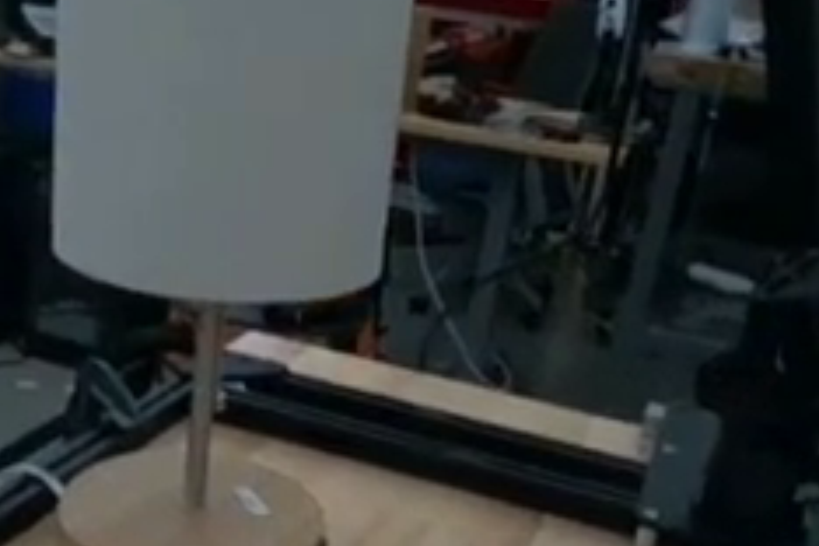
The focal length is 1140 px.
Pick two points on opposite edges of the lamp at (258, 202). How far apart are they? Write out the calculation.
Real size ≈ 14.5 cm
Endpoints: (58, 198), (387, 206)
Size in pixels = √((387 - 58)² + (206 - 198)²) = 329 px
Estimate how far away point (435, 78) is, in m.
3.16
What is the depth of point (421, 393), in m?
0.86
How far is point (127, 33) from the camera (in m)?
0.45
